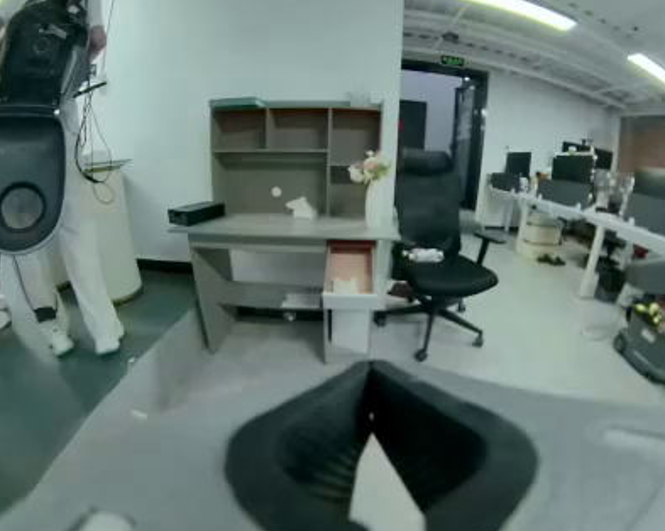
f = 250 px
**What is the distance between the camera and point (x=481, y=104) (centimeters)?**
298 centimetres

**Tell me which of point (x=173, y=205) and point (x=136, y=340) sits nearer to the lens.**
point (x=136, y=340)

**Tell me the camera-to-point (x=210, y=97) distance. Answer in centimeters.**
117 centimetres

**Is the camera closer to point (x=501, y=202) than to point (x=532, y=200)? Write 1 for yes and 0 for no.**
0

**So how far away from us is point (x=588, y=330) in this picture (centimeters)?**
129 centimetres

